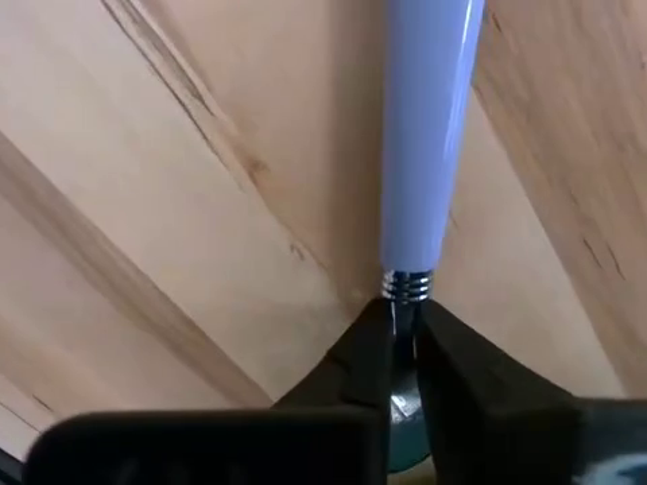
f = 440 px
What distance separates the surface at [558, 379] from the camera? ~10.6 cm.
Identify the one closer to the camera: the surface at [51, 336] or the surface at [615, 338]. The surface at [615, 338].
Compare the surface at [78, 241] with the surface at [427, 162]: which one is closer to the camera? The surface at [427, 162].
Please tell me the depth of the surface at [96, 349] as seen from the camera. ~12.2 cm.
